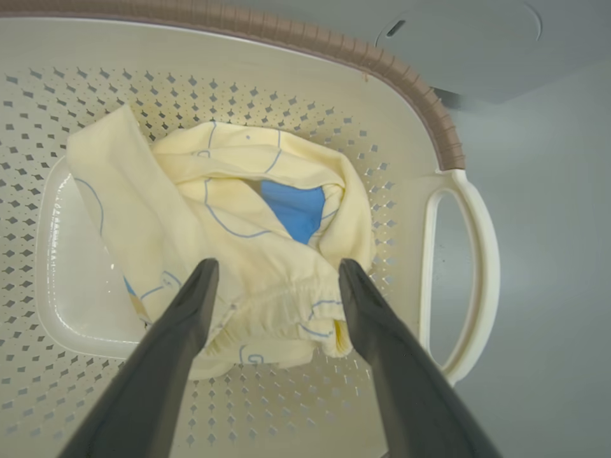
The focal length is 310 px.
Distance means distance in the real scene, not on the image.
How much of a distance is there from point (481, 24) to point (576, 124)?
32.4 cm

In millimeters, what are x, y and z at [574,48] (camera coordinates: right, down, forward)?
(166, -112, 197)

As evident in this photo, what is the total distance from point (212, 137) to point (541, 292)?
41.8 cm

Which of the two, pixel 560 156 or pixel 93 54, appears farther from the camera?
pixel 560 156

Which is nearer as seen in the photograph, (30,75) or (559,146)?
(30,75)

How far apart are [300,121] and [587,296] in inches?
17.67

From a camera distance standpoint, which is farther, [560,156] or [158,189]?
[560,156]

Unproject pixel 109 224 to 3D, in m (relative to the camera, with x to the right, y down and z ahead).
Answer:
(-0.101, -0.002, 0.151)

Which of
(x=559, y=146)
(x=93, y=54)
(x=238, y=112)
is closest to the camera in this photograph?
(x=93, y=54)

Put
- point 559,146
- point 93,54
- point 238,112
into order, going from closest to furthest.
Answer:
1. point 93,54
2. point 238,112
3. point 559,146

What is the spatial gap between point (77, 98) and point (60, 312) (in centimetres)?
15.5

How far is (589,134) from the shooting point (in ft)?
1.362

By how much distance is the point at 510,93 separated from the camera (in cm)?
26.3

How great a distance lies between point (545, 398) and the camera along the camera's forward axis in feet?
1.306

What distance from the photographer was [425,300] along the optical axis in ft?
0.523

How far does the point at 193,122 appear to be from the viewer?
18.5 centimetres

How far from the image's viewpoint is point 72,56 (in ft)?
0.445

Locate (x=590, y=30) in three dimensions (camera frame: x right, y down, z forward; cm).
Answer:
(16.2, -11.3, 18.0)

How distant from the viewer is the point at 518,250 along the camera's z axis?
38.3cm

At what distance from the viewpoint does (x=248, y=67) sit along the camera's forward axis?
14.4cm

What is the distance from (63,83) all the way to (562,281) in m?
0.528

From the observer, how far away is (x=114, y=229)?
5.95 inches
